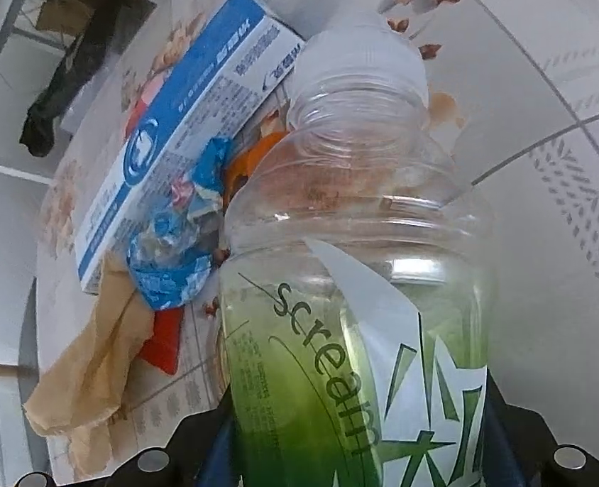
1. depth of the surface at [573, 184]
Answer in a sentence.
It's 116 mm away.
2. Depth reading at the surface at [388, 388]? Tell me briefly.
83 mm or so.
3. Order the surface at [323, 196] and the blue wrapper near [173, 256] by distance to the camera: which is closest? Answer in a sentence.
The surface at [323, 196] is the nearer one.
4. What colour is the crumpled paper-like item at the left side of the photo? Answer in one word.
Tan
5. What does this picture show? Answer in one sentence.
A clear plastic bottle with a green and white label is close to the gripper, above a light patterned surface with a blue and white box, a crumpled blue wrapper and other clutter.
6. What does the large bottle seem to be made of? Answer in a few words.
Clear plastic
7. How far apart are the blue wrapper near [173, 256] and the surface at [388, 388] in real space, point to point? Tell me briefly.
Looks like 160 mm.
